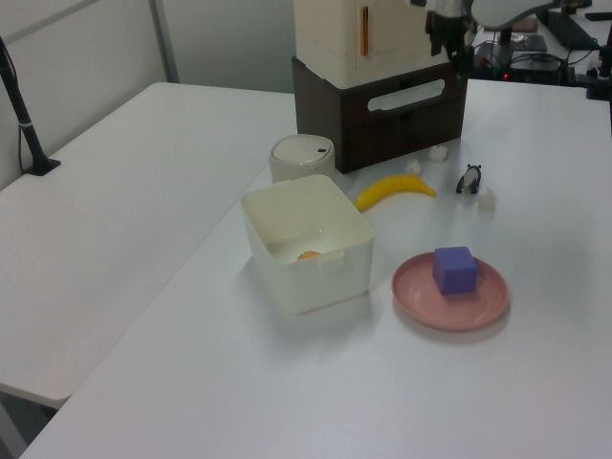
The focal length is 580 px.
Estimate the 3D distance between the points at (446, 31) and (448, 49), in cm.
5.3
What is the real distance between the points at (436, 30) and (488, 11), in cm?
20.8
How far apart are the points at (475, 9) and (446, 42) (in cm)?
21.7
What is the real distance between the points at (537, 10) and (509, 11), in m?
0.04
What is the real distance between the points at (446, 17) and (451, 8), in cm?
3.7
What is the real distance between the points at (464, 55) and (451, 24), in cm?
6.6
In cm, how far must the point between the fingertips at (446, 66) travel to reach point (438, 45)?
4.8
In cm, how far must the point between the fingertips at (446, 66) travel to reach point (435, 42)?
5.4
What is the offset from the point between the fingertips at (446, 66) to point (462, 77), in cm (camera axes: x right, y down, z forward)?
2.3, 3.5, -4.2
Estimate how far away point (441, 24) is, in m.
1.10
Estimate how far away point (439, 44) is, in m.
1.24
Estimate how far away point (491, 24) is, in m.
0.95
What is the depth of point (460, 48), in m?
1.13
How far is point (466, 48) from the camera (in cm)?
112.3
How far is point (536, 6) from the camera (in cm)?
90.3
